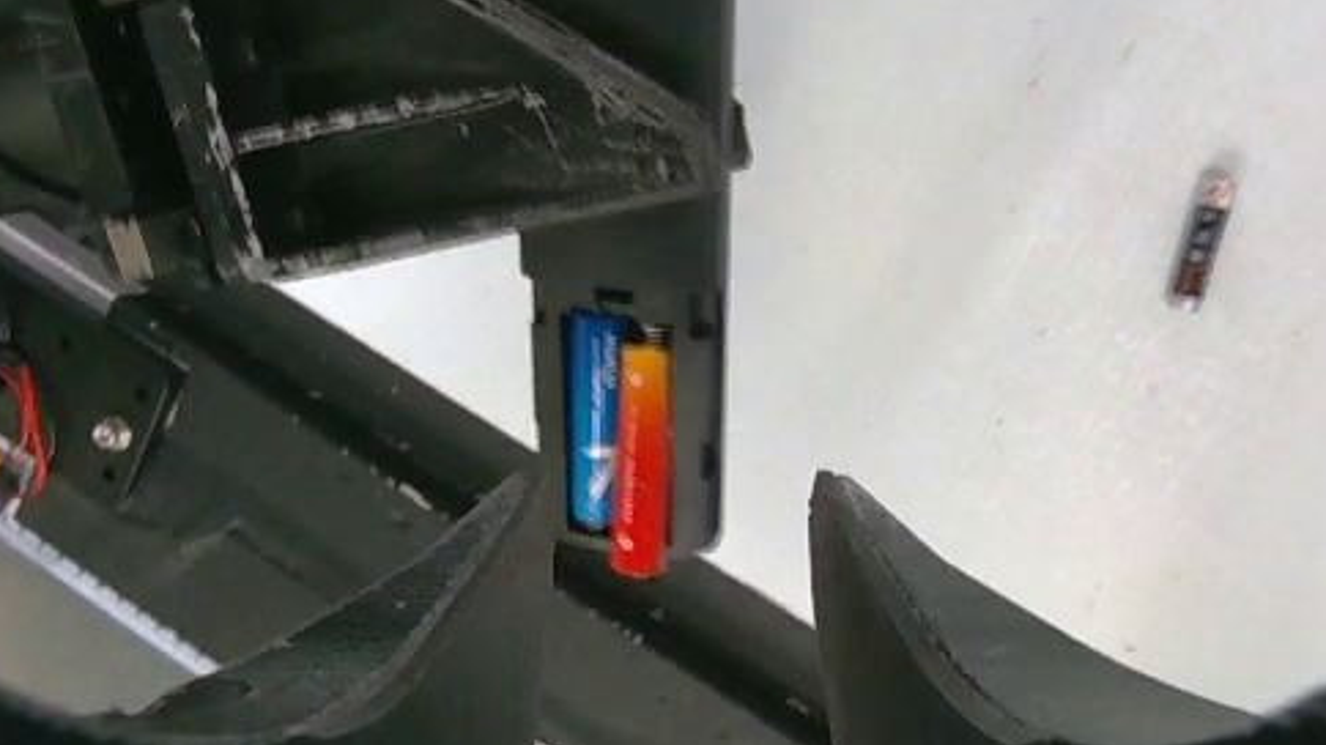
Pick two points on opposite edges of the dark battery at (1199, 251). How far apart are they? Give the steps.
Actual size ≈ 4.3 cm
Endpoints: (1183, 308), (1221, 174)
Size in the image = √((1221 − 1183)² + (308 − 174)²) = 139 px
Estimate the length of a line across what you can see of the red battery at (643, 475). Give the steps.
Actual size ≈ 4.7 cm
Endpoints: (638, 577), (652, 334)
Size in the image = √((652 − 638)² + (577 − 334)²) = 243 px
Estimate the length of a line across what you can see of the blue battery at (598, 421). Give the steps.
Actual size ≈ 4.4 cm
Endpoints: (598, 313), (598, 532)
Size in the image = 532 − 313 = 219 px
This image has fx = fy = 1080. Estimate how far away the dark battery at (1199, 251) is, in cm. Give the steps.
Depth = focal length × actual size ÷ size in the image = 1080 × 4.3 ÷ 139 = 33.4 cm
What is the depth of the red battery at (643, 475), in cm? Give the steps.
Depth = focal length × actual size ÷ size in the image = 1080 × 4.7 ÷ 243 = 20.9 cm
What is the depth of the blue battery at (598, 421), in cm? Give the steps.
Depth = focal length × actual size ÷ size in the image = 1080 × 4.4 ÷ 219 = 21.7 cm
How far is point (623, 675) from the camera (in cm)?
41.1
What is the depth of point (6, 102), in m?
0.20
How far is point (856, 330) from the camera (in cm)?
37.0
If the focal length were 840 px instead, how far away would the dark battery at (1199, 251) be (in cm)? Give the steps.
Depth = focal length × actual size ÷ size in the image = 840 × 4.3 ÷ 139 = 26.0 cm
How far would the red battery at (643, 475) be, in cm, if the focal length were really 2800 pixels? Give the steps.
Depth = focal length × actual size ÷ size in the image = 2800 × 4.7 ÷ 243 = 54.2 cm
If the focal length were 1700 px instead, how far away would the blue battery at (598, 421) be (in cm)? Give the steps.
Depth = focal length × actual size ÷ size in the image = 1700 × 4.4 ÷ 219 = 34.2 cm
